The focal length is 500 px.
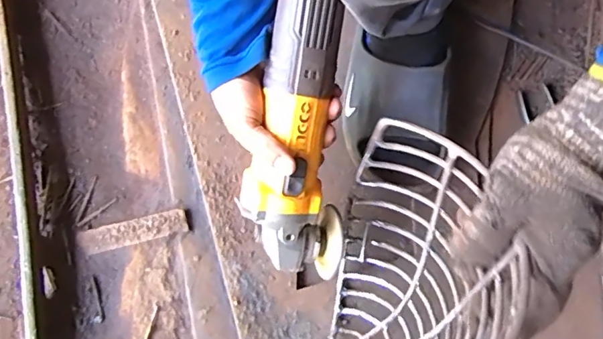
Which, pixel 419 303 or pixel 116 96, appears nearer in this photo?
pixel 419 303

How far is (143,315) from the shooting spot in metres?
0.53

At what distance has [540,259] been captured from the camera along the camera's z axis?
0.32 m

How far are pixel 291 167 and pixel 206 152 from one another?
0.544 ft

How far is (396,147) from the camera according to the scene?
46.5 cm

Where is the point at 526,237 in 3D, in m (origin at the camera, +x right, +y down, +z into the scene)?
(0.146, 0.044, 0.326)

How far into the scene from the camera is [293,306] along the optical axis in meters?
0.52

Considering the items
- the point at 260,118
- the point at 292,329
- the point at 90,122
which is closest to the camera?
the point at 260,118

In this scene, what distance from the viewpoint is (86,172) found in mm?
582

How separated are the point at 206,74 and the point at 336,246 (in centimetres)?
19.4

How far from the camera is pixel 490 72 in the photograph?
0.59 m

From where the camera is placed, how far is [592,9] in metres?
0.64

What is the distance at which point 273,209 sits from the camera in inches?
16.96

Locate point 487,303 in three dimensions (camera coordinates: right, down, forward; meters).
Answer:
(0.134, 0.097, 0.363)

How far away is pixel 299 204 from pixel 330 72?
117 mm

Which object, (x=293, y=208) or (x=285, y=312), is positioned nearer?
(x=293, y=208)

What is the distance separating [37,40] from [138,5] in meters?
0.13

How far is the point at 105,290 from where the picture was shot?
549mm

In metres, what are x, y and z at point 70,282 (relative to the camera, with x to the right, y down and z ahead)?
(-0.256, 0.125, 0.554)

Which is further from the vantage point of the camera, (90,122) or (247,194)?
(90,122)

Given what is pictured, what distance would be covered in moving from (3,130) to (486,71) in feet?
1.88

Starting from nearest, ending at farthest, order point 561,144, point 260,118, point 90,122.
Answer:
point 561,144 → point 260,118 → point 90,122

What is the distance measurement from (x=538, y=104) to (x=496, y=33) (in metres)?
0.10
